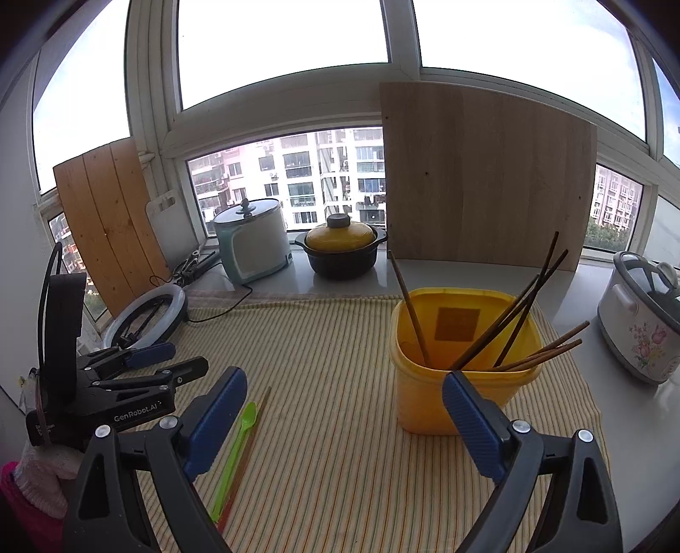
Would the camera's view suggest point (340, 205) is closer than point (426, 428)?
No

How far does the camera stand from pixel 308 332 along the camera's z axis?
0.420 meters

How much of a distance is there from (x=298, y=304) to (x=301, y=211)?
13.27 inches

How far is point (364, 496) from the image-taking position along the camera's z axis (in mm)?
211

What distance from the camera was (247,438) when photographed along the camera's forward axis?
0.890ft

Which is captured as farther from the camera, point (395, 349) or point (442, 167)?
point (442, 167)

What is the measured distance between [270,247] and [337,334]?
0.905 feet

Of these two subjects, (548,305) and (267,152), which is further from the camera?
(267,152)

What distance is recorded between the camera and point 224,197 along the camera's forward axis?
2.286 feet

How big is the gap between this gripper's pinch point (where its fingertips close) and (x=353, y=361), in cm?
24.2

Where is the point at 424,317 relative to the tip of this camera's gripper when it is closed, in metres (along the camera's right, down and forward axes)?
(0.090, -0.012, 0.144)

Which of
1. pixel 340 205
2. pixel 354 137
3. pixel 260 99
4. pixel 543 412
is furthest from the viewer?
pixel 340 205

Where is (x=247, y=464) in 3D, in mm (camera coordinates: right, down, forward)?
(-108, 197, 244)

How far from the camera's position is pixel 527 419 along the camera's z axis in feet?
0.800

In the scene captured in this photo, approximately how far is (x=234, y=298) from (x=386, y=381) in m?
0.355

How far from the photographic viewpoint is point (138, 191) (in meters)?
0.494

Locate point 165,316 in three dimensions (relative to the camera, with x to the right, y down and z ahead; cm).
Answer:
(-31.9, 3.9, 40.0)

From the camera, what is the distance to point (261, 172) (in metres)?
0.643

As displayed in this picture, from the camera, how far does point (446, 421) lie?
8.94 inches

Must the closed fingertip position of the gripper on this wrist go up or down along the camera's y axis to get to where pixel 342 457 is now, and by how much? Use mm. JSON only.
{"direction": "down", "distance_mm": 144}

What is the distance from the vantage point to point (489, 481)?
0.643 ft

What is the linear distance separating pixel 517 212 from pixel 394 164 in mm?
303

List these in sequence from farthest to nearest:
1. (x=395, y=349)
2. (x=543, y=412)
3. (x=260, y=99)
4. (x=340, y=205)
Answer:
(x=340, y=205) > (x=260, y=99) > (x=543, y=412) > (x=395, y=349)

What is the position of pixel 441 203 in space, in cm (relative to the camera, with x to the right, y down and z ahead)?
(21.8, -19.9, 51.7)

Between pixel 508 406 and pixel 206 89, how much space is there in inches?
36.22

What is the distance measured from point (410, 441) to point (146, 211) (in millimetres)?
763

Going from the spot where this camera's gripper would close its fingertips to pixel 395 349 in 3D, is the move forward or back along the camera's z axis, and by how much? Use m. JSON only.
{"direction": "forward", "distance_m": 0.074}
